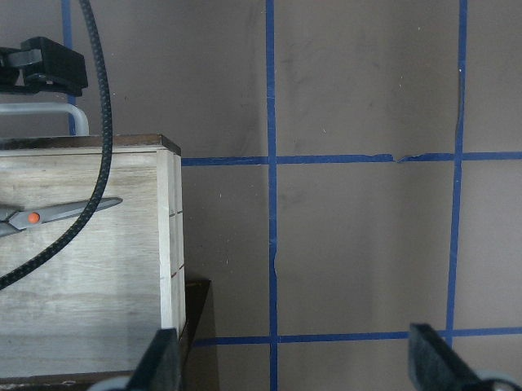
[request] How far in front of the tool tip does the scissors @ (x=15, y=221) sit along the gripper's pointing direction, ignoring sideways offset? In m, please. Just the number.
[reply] 0.195
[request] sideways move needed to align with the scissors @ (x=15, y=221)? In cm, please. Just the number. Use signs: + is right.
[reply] -24.7
